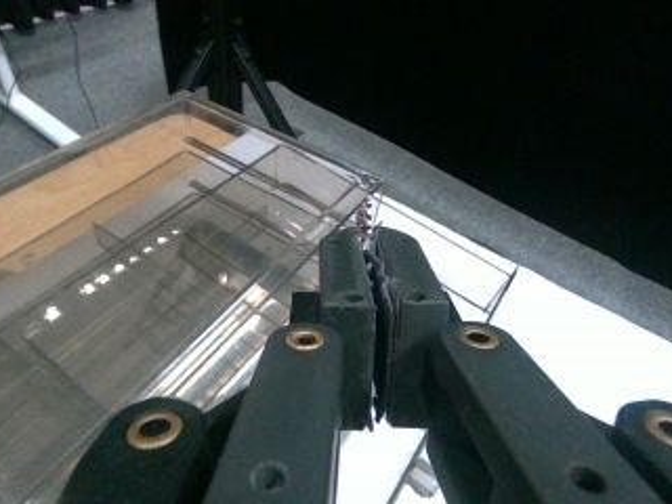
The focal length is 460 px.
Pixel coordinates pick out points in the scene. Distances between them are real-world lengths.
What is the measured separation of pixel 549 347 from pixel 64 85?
1.859 metres

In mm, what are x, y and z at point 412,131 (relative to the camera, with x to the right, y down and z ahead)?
(218, -346, 1314)

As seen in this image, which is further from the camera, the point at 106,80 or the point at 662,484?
the point at 106,80

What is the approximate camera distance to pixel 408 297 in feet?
0.267

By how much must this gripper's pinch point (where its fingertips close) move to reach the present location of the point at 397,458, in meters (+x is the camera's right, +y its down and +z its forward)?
(0.026, 0.100, 0.124)

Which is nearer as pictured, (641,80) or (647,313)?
(641,80)

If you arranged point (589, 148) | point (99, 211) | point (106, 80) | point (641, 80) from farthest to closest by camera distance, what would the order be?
point (106, 80), point (589, 148), point (641, 80), point (99, 211)

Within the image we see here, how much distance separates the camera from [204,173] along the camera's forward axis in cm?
27.5

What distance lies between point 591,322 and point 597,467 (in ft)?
1.022

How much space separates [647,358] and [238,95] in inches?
54.58

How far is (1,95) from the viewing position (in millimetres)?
1448

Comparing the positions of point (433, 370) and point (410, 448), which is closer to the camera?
point (433, 370)

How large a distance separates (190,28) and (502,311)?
4.191 ft

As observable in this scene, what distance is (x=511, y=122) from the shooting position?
1.140m

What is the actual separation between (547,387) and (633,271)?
1447 millimetres

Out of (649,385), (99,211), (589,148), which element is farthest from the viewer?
(589,148)

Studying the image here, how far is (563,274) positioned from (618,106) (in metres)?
0.446

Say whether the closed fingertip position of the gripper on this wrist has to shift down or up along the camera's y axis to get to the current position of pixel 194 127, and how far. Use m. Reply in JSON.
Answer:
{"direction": "up", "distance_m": 0.081}

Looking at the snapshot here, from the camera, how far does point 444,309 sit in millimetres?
80

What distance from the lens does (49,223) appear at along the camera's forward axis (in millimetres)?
220

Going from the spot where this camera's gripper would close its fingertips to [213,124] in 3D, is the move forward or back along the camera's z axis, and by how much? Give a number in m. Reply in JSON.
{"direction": "forward", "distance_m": 0.144}

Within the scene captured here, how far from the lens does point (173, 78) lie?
1370mm

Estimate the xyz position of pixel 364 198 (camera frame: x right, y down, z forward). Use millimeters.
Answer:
(14, -27, 230)

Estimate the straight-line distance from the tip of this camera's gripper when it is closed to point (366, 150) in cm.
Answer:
144.5

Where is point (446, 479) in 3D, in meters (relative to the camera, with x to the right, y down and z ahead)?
(0.018, 0.037, 0.074)

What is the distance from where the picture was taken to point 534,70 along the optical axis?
1.046 m

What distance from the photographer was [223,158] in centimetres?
26.6
